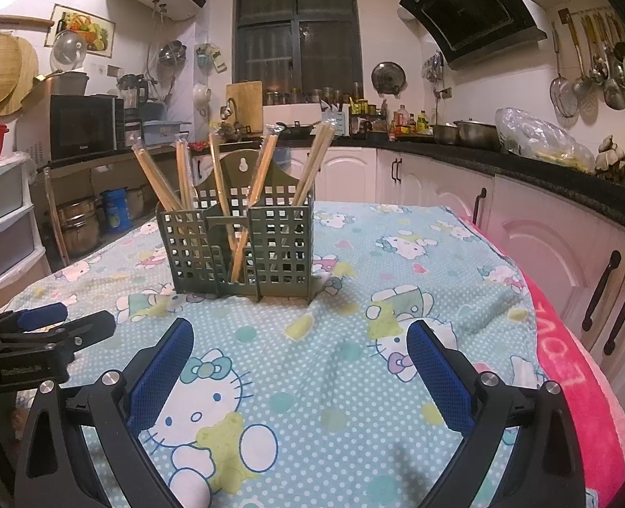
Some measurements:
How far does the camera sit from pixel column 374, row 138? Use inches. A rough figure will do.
Around 71 in
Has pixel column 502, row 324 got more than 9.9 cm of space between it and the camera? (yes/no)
Yes
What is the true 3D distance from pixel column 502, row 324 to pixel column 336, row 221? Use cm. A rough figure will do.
Around 38 cm
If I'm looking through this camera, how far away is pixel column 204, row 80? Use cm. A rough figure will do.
Around 176 cm
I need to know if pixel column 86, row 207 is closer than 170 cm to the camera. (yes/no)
Yes
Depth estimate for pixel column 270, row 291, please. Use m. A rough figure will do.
Around 0.30 m
